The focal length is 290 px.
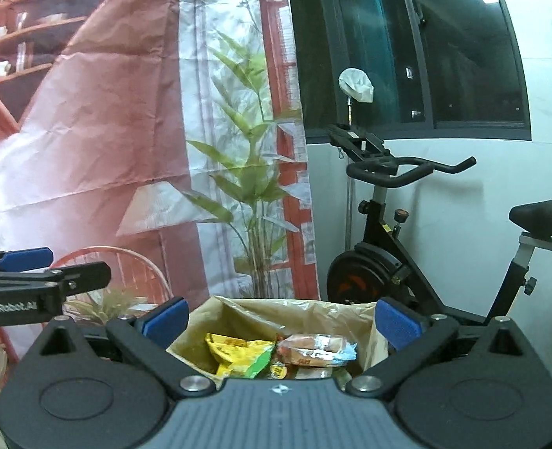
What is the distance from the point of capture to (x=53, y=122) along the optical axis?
1.727ft

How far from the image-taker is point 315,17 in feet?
4.586

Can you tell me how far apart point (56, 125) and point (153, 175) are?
299 mm

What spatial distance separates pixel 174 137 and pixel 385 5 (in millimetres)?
1403

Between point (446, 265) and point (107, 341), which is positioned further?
point (446, 265)

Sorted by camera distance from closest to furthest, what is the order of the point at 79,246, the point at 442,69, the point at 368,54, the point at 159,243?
the point at 79,246
the point at 159,243
the point at 442,69
the point at 368,54

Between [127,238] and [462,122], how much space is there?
1308mm

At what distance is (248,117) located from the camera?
2.656 feet

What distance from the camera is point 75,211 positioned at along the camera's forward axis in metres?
0.599

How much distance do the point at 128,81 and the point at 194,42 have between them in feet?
0.716

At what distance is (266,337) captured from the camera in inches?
19.82

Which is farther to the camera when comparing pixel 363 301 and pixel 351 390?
pixel 363 301

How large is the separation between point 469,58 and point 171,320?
1382mm

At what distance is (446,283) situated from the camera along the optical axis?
1.102 m

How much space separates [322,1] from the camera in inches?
54.51

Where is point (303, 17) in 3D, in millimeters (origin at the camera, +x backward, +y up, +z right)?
(-1380, 1193, 154)

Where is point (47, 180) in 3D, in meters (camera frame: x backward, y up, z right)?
(-0.546, 0.106, -0.556)

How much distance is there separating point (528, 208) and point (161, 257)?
1.004 m

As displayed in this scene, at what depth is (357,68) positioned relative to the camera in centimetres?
144.5

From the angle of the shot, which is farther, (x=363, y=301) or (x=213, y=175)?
(x=363, y=301)

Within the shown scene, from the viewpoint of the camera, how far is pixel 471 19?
80.1cm

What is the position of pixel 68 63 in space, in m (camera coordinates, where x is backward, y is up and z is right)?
(-0.509, 0.401, -0.520)

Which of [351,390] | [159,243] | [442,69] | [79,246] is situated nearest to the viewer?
[351,390]
